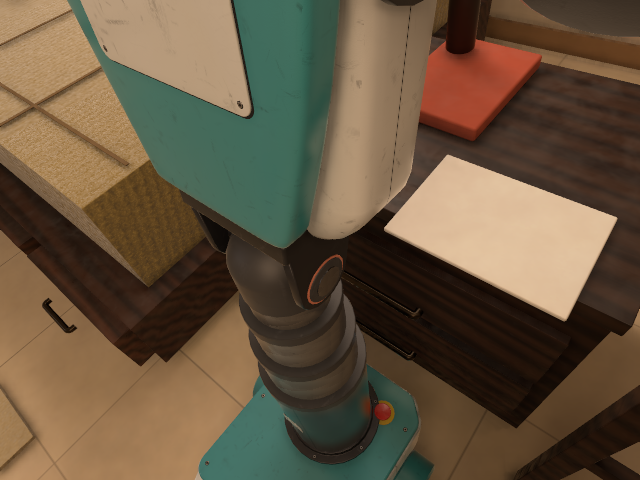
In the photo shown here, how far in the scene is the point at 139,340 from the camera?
3.515ft

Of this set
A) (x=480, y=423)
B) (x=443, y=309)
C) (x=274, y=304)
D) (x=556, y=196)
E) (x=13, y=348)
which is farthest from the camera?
(x=13, y=348)

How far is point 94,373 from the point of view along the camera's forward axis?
1214mm

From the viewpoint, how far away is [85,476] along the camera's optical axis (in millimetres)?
1043

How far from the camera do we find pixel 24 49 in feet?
4.349

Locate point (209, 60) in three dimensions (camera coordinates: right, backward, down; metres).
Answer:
(-0.055, -0.204, -0.089)

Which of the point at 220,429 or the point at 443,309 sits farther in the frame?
the point at 220,429

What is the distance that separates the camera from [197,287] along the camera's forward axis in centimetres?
111.2

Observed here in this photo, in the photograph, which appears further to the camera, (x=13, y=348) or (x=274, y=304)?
(x=13, y=348)

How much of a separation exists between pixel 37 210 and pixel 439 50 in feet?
4.101

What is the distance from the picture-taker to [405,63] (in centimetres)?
22.7

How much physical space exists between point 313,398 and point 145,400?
0.778m

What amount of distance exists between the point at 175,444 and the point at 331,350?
782mm

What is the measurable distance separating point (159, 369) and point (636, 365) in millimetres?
1272

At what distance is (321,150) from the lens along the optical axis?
22.9cm

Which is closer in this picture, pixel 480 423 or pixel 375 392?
pixel 375 392

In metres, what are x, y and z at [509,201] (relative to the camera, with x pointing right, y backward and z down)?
(0.292, -0.639, -0.059)

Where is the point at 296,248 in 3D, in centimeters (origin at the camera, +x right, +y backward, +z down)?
(-1.8, -31.7, 0.7)

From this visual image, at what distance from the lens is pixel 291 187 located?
234mm

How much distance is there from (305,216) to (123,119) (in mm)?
910

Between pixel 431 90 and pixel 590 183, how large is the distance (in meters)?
0.327

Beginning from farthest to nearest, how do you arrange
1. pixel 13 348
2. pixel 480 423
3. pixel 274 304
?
pixel 13 348
pixel 480 423
pixel 274 304

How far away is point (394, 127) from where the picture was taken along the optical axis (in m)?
0.251
